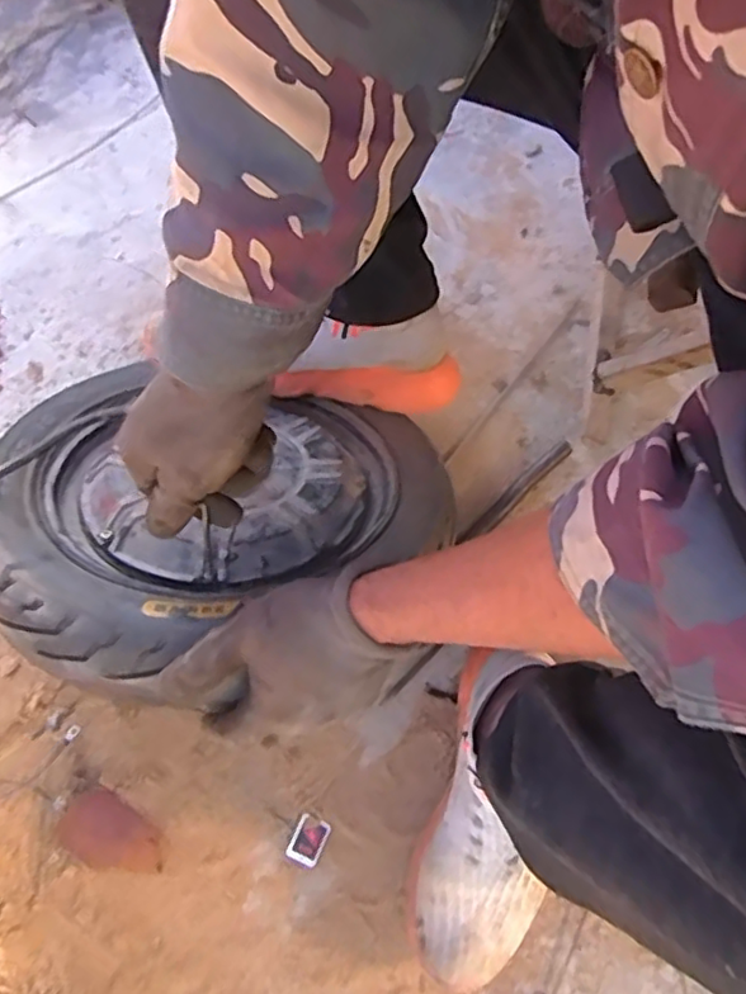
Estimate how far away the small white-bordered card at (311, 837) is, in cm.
61.7
